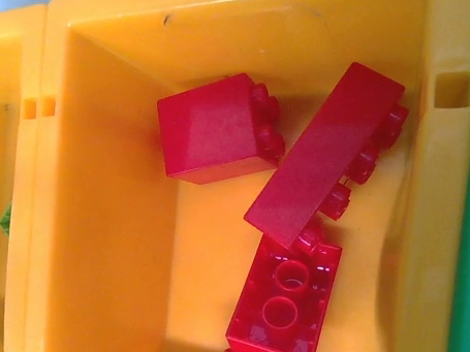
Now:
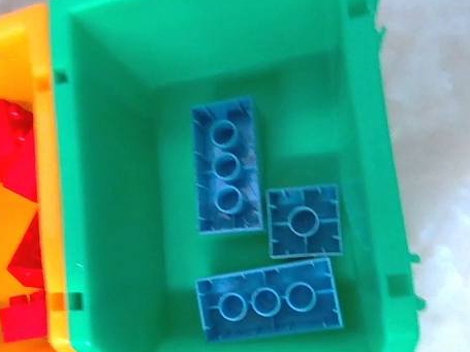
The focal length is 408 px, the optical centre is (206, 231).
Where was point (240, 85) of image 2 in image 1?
out of view
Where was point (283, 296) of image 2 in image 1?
out of view
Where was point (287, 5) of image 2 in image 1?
out of view
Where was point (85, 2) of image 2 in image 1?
out of view
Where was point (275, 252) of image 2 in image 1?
out of view
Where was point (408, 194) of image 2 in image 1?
out of view
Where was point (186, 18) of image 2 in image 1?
out of view
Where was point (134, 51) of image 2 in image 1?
out of view
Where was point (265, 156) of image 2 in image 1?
out of view
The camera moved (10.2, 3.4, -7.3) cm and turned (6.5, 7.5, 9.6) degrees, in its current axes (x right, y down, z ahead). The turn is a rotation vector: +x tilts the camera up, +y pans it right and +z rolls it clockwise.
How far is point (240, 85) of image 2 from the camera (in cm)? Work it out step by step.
Match in image 1: out of view, so can't triangulate
Depth by eye ≈ 21.7 cm
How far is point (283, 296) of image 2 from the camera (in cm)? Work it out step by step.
Match in image 1: out of view, so can't triangulate
Depth by eye ≈ 18.8 cm
